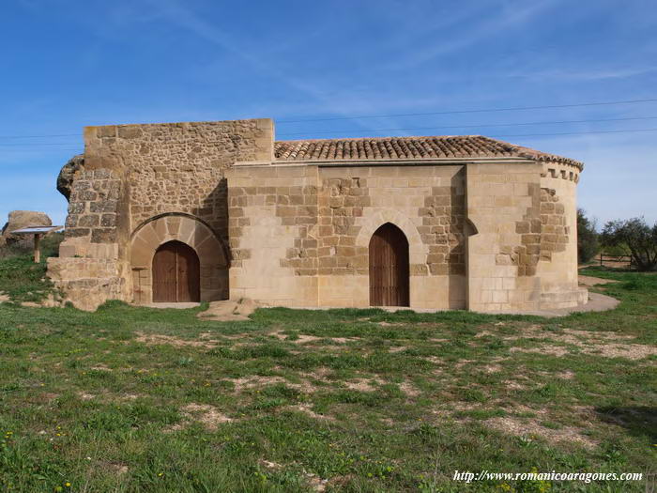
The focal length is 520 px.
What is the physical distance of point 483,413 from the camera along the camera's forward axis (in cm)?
500

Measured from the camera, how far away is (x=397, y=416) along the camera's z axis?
491cm

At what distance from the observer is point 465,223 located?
12.6 meters

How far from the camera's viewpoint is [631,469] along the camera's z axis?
383 cm

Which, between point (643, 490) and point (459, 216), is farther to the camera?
point (459, 216)

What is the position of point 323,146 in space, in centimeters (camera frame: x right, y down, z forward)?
(-15, -288, 1480)

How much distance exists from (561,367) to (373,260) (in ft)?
21.1

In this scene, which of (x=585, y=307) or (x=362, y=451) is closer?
(x=362, y=451)

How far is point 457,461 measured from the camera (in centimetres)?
385

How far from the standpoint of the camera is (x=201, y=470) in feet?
11.5

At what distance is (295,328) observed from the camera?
965 centimetres

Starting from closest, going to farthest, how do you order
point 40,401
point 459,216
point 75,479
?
point 75,479, point 40,401, point 459,216

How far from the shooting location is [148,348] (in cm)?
718

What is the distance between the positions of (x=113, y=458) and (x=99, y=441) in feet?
0.92

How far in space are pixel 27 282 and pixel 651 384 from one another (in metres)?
11.6

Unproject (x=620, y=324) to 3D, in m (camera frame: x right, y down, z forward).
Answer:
(6.10, 1.62, 10.77)

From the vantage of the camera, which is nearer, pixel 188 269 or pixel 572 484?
pixel 572 484

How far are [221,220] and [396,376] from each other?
832 cm

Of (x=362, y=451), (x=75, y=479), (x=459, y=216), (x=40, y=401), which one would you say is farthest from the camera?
(x=459, y=216)

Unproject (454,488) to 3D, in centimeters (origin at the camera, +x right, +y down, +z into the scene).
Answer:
(83, 160, 341)

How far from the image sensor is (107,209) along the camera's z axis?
12812mm

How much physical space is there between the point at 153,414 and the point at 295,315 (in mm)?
6897

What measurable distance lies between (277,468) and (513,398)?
3.01 m
